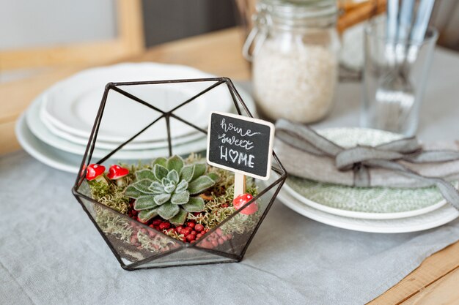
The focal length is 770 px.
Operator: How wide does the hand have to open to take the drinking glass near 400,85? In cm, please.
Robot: about 7.1cm
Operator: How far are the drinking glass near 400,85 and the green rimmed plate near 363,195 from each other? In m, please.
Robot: about 0.212m
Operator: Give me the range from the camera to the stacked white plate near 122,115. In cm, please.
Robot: about 81.7cm
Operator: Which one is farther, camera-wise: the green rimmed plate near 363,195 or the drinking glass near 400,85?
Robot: the drinking glass
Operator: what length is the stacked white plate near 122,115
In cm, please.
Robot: about 24.7cm
